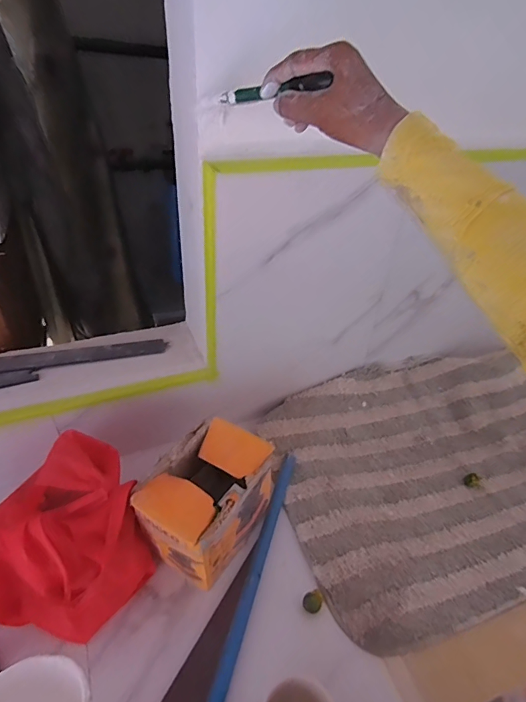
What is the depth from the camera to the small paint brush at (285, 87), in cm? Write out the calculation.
Edge pixels: (217, 99), (333, 79)
True size across the view ≈ 11.7 cm
Size in the image = √((333 − 217)² + (99 − 79)²) = 118 px
Focal length ≈ 420 px
Distance = focal length × true size ÷ size in the image = 420 × 11.7 ÷ 118 = 41.6 cm
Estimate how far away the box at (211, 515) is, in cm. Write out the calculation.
Edge pixels: (253, 433), (161, 558)
True size across the view ≈ 23.3 cm
Size in the image = √((253 − 161)² + (558 − 433)²) = 155 px
Distance = focal length × true size ÷ size in the image = 420 × 23.3 ÷ 155 = 63.1 cm
